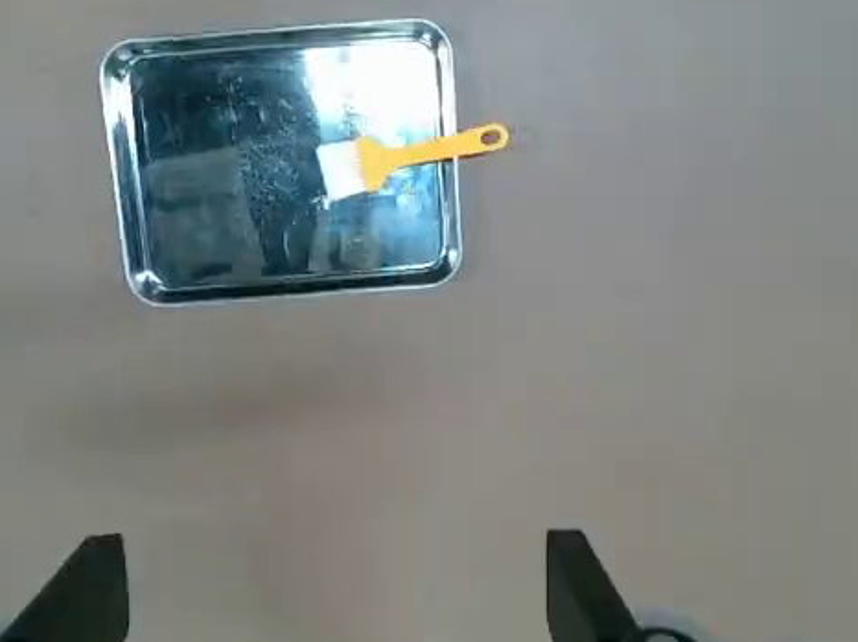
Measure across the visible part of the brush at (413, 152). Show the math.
Real size: about 14.5 cm
Opposite edges: (323, 173), (506, 131)
Apparent size = sqrt((506 - 323)^2 + (173 - 131)^2) = 188 px
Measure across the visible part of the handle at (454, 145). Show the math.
Real size: about 9.0 cm
Opposite edges: (395, 161), (509, 132)
Apparent size = sqrt((509 - 395)^2 + (161 - 132)^2) = 118 px
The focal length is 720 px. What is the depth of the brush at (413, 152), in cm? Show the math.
Depth = focal length * real size / apparent size = 720 * 14.5 / 188 = 55.5 cm
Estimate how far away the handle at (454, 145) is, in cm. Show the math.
Depth = focal length * real size / apparent size = 720 * 9.0 / 118 = 54.9 cm
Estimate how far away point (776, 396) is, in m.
0.606
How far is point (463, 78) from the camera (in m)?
0.557
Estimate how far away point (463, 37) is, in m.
0.551
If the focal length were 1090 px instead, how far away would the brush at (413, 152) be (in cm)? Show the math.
Depth = focal length * real size / apparent size = 1090 * 14.5 / 188 = 84.1 cm
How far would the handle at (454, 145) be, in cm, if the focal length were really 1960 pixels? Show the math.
Depth = focal length * real size / apparent size = 1960 * 9.0 / 118 = 149.5 cm
